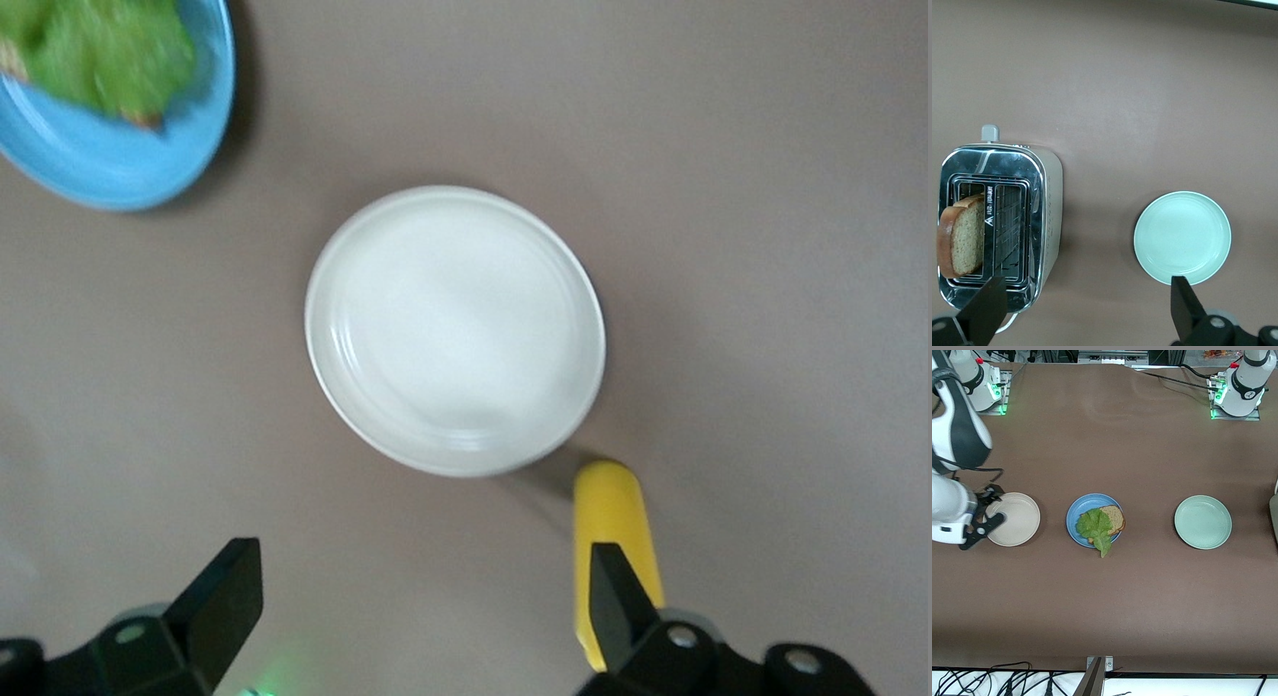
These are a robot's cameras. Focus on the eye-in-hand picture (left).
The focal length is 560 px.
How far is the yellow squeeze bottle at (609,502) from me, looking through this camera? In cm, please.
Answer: The yellow squeeze bottle at (609,502) sits about 38.2cm away.
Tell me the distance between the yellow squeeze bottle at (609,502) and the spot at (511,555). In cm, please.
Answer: It comes to 12.0cm.
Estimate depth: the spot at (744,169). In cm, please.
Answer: Estimated at 32.7cm.
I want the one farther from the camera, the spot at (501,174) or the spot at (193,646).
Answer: That would be the spot at (501,174).
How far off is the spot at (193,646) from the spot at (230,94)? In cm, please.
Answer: Close to 32.0cm.
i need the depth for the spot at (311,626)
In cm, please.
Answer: About 53.0cm.
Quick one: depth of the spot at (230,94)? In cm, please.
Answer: Close to 33.4cm.
